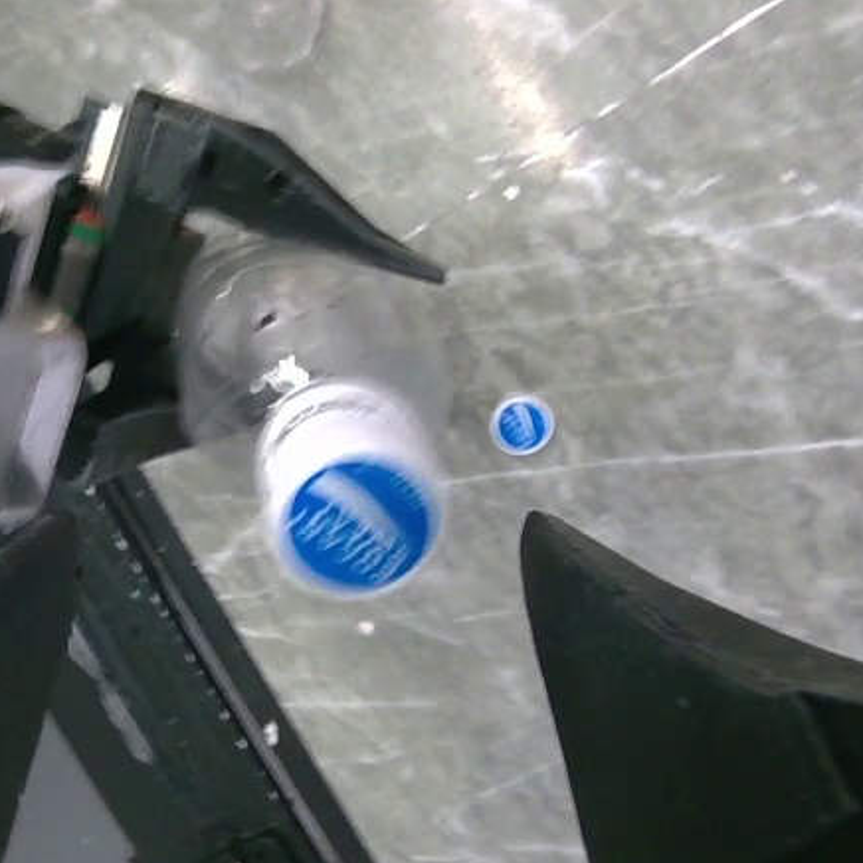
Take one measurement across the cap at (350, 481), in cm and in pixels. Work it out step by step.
Actual span ~ 3.9 cm
Edges: (350, 381), (350, 598)
Span in the image = 598 - 381 = 217 px
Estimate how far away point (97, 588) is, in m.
0.481
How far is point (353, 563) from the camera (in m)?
0.129
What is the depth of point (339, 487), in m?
0.124
